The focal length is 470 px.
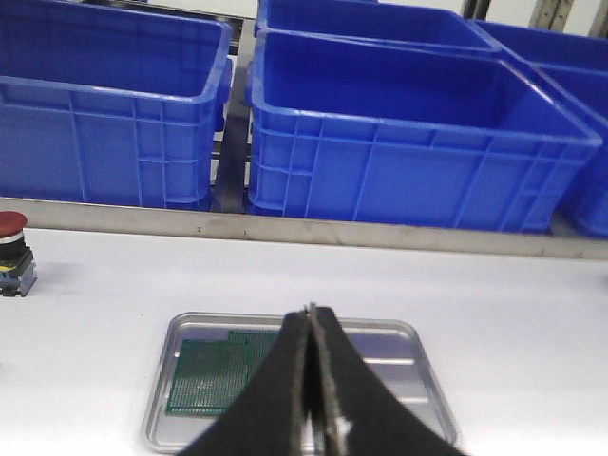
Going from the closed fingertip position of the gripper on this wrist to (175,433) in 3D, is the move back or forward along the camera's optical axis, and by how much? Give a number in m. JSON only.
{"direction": "forward", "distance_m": 0.226}

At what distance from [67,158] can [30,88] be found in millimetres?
83

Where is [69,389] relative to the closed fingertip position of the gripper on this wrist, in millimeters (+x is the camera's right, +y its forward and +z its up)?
(-184, 254, -103)

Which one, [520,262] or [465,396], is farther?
[520,262]

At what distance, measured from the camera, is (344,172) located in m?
0.56

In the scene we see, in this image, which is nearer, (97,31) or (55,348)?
(55,348)

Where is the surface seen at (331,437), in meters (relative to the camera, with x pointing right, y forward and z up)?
(0.004, 0.069, -0.032)

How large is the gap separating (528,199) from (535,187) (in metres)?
0.02

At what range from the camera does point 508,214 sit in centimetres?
60.6

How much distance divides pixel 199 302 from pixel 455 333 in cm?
26.5

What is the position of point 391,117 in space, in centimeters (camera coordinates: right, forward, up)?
(16.6, 85.8, 18.3)

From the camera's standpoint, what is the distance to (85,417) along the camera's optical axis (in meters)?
0.35

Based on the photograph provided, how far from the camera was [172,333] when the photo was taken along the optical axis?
42.6 cm

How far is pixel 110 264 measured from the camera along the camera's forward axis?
521mm

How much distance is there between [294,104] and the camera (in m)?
0.83

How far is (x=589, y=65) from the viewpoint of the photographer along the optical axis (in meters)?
1.08

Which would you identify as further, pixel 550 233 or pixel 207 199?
pixel 550 233

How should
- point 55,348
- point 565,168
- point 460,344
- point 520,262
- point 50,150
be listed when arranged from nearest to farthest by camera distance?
point 55,348
point 460,344
point 50,150
point 565,168
point 520,262

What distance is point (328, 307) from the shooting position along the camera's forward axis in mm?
114

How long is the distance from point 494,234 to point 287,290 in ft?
0.97

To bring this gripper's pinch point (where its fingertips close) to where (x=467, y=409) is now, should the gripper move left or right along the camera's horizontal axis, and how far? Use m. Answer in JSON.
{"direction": "right", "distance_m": 0.137}

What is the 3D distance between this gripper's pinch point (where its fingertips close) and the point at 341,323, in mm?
357

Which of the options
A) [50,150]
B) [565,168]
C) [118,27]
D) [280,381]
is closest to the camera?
[280,381]

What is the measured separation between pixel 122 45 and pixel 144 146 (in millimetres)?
321

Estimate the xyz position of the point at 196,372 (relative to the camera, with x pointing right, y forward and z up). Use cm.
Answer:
(-8.8, 39.4, -13.0)

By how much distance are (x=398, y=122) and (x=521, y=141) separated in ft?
0.47

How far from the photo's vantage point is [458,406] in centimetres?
40.0
